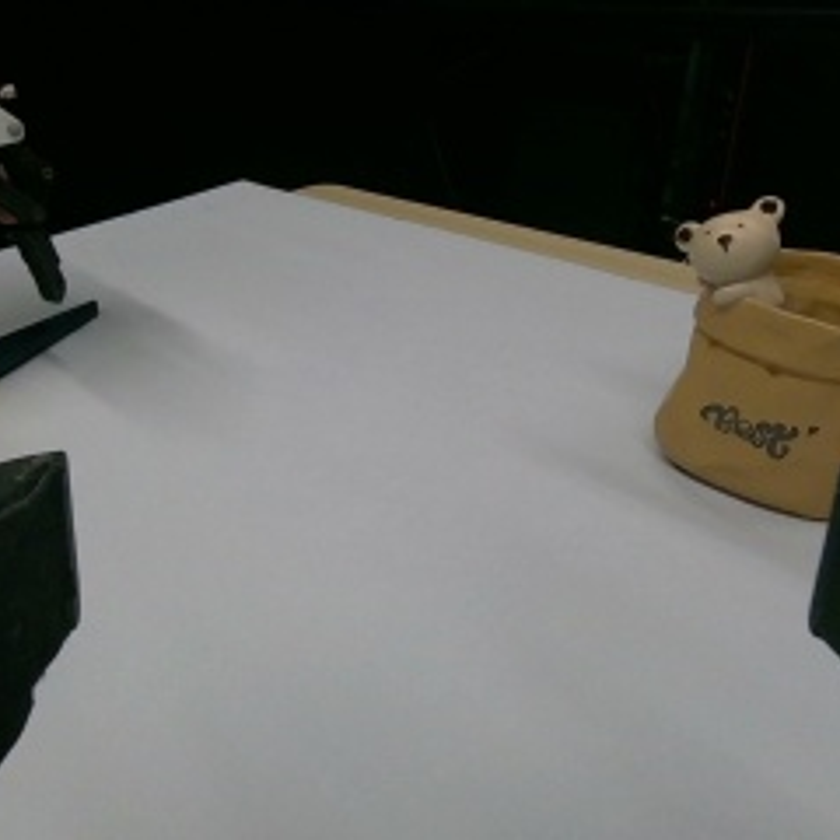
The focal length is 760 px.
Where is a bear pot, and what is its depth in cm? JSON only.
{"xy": [799, 376], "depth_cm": 24.9}
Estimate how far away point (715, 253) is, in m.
0.25
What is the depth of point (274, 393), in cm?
37.2
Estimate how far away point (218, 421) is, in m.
0.35
